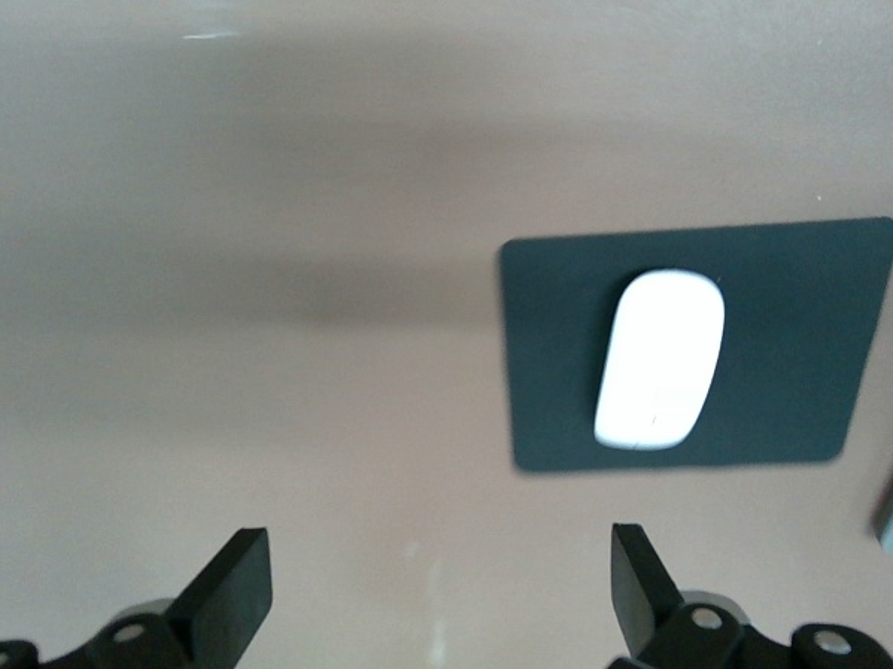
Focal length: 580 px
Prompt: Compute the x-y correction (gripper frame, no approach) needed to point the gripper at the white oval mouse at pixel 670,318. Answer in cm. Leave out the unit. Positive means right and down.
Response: (+10.8, -5.0)

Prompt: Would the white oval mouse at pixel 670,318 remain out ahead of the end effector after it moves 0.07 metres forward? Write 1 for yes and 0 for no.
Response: 1

